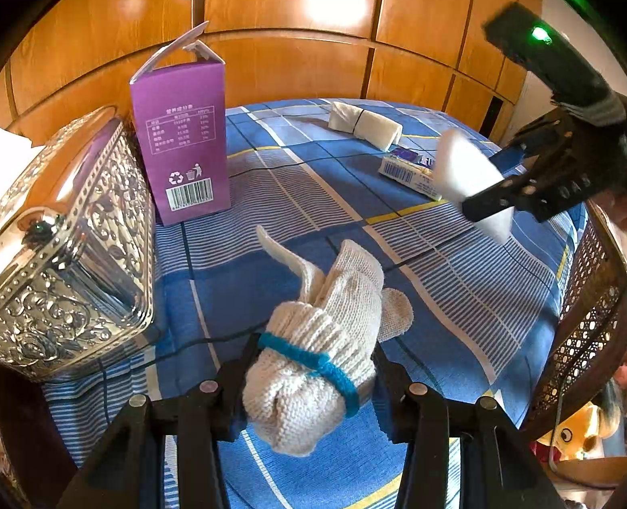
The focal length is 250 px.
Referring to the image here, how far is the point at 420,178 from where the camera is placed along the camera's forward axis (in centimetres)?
22.0

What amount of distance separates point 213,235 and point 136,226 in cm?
6.7

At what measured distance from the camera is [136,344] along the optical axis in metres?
0.095

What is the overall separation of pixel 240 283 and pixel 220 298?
0.052 ft

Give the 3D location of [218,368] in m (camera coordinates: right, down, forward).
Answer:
(-0.049, 0.058, 0.110)

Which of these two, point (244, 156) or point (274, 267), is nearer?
point (274, 267)

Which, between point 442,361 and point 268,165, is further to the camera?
point 268,165

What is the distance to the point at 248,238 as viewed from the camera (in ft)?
0.560

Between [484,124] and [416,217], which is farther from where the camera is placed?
[484,124]

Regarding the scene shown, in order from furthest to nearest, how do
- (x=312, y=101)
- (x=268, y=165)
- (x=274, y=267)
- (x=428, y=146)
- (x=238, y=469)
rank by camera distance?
1. (x=312, y=101)
2. (x=428, y=146)
3. (x=268, y=165)
4. (x=274, y=267)
5. (x=238, y=469)

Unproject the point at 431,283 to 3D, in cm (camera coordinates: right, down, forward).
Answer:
(8.4, 1.9, 16.0)

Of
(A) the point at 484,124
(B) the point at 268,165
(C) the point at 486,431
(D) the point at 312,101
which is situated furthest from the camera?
(A) the point at 484,124

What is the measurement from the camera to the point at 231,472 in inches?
2.98

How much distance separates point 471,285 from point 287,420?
0.167 m

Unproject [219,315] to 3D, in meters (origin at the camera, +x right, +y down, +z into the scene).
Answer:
(-0.054, 0.034, 0.130)

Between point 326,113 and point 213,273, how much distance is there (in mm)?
359

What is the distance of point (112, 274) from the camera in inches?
2.84

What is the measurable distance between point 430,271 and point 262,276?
0.391 feet

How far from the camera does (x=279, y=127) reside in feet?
1.032

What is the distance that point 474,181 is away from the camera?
0.139 meters

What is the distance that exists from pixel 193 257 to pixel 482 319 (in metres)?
0.210

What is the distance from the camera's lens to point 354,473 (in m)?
0.081

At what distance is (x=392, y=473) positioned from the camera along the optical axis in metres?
0.079
